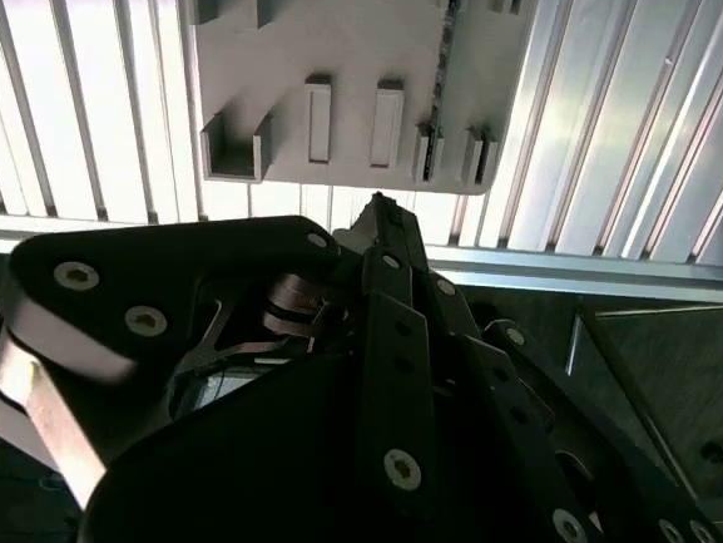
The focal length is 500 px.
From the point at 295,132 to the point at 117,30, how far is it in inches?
5.13

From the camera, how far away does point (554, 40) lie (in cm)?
31.5

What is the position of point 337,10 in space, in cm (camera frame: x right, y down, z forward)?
(-1.5, -16.1, 30.2)

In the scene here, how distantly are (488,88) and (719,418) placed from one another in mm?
1678

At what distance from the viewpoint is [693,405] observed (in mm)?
1505

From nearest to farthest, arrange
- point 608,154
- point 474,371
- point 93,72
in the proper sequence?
point 474,371, point 93,72, point 608,154

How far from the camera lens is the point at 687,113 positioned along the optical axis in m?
0.34

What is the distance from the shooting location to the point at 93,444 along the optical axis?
6.8cm

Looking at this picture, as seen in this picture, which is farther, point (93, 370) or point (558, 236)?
point (558, 236)

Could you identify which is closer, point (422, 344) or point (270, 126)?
point (422, 344)

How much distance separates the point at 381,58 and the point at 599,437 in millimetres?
278

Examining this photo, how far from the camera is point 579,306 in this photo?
1260mm

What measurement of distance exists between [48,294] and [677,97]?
1.276ft

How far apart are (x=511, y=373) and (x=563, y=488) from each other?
28mm

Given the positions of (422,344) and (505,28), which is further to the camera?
(505,28)

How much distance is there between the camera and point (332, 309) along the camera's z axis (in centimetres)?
11.6

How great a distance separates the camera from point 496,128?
343 millimetres

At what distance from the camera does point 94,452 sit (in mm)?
67

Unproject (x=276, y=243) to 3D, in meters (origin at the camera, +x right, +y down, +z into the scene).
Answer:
(-0.018, -0.006, 0.108)

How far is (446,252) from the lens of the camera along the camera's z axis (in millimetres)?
405

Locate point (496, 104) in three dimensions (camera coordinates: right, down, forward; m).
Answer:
(0.091, -0.113, 0.334)

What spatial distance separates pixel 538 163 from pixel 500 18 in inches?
4.18

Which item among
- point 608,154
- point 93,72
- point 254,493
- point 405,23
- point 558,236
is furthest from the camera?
point 558,236
